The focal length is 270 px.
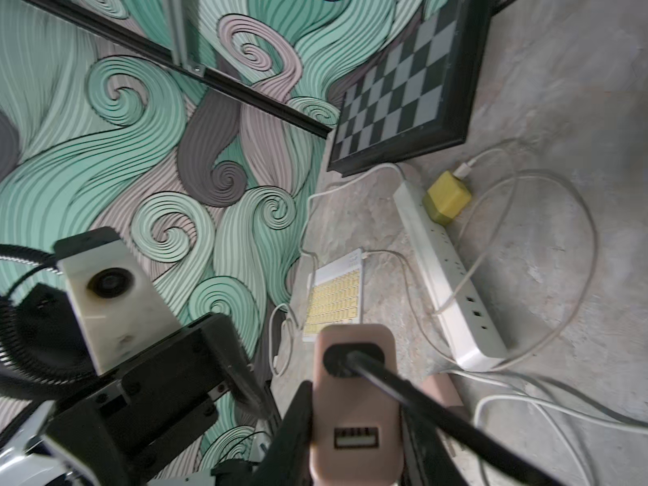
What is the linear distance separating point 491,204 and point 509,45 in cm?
17.3

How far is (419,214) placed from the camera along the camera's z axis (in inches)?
12.24

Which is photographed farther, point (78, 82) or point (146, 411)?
point (78, 82)

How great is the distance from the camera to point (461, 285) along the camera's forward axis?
0.792ft

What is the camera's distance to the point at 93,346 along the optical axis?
0.627ft

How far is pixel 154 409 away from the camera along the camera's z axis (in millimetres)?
206

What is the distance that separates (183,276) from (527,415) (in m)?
0.759

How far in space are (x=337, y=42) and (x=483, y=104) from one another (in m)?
0.317

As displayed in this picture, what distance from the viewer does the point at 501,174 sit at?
0.859 ft

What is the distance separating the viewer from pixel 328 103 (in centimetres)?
71.0

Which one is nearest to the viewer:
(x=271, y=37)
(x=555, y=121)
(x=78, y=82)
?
(x=555, y=121)

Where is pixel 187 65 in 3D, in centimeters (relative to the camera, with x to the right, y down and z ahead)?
(-31.5, -38.8, 67.1)

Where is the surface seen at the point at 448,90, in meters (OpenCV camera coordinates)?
(0.149, -0.169, 0.307)

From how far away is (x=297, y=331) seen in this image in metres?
0.701

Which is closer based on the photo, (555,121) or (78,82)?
(555,121)

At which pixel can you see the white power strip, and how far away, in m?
[448, 273], 0.255 m

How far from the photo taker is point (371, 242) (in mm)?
466

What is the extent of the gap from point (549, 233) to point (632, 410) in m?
0.121
